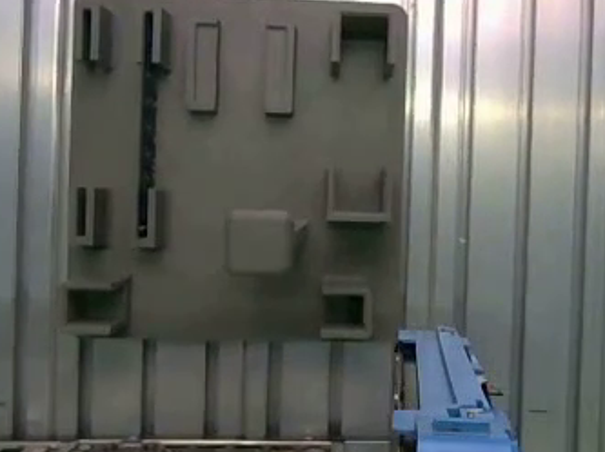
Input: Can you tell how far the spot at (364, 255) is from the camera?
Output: Approximately 0.463m.
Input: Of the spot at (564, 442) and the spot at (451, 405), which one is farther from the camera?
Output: The spot at (564, 442).
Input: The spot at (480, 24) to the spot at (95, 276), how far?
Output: Approximately 0.295m.
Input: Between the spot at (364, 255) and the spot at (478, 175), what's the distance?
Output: Approximately 0.092m.
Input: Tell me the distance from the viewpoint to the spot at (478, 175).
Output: Approximately 0.465m.
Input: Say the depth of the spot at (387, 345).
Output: Approximately 0.468m.
